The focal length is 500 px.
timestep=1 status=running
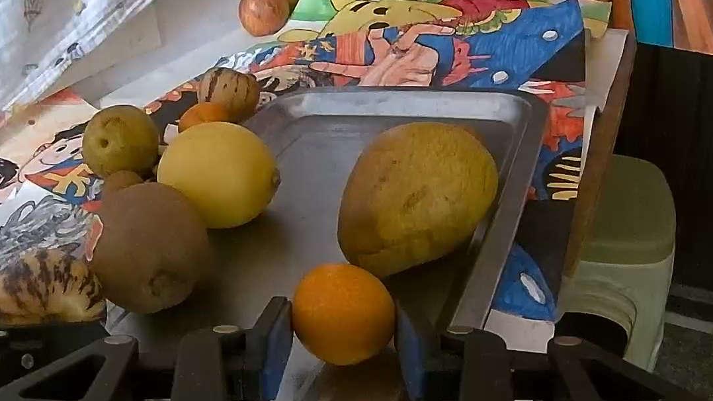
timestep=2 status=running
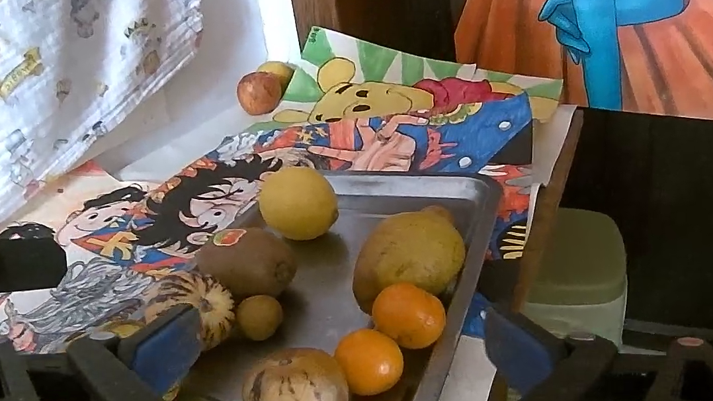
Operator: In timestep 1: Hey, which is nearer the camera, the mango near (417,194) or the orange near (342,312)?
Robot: That would be the orange.
